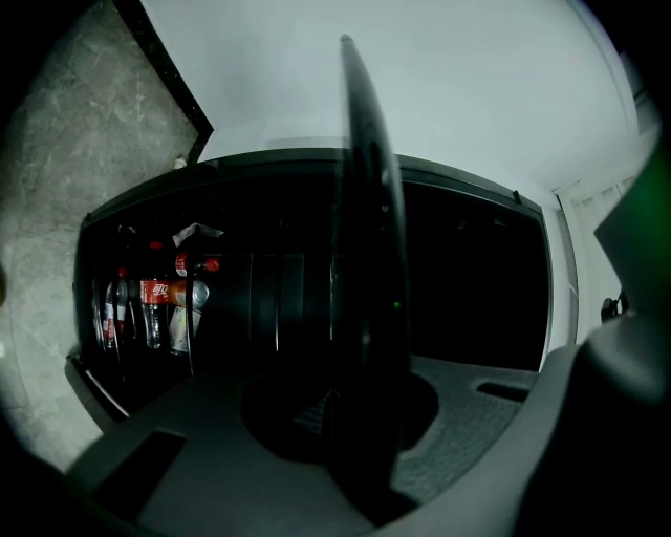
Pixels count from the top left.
how far away is the surface at 322,126 from the surface at 277,298
(in m) -> approx 0.656 m
The shelf seen at 294,299 or the surface at 239,143, which one's closer? -> The shelf seen at 294,299.
which is deeper the surface at 322,126 or the surface at 223,176 -> I think the surface at 322,126.
The surface at 277,298 closer than 0.5 m to the lens? Return a boolean. -> true
